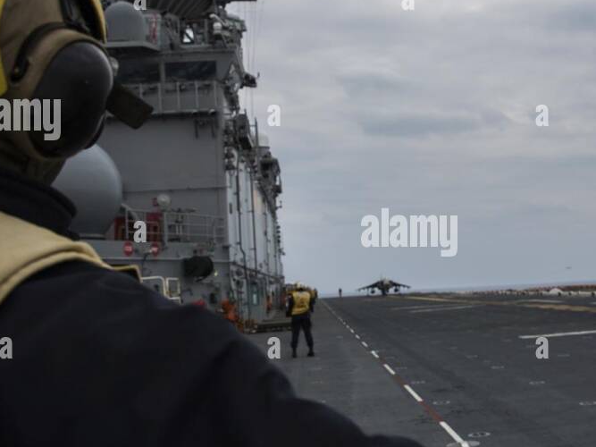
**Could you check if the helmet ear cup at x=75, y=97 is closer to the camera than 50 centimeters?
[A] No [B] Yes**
[A]

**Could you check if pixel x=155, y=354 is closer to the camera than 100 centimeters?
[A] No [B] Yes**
[B]

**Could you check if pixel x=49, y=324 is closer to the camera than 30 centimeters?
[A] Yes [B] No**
[B]

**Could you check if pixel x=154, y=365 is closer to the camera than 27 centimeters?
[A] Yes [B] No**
[B]

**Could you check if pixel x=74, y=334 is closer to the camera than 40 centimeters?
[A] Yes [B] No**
[B]

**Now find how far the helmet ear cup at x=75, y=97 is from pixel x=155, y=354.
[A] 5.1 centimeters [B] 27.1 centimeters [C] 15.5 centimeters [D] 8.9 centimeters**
[B]

